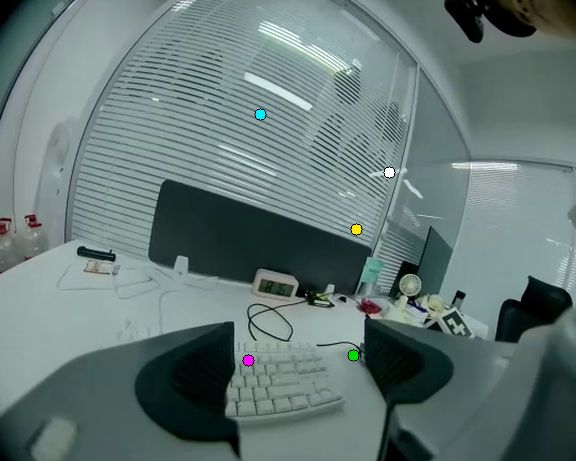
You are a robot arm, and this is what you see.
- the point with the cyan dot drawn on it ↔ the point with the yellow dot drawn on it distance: 59.2 centimeters.
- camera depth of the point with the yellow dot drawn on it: 69.5 centimeters.
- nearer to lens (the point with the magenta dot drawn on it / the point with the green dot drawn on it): The point with the magenta dot drawn on it.
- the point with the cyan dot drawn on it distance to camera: 49.0 centimeters.
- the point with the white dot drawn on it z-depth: 72.1 centimeters.
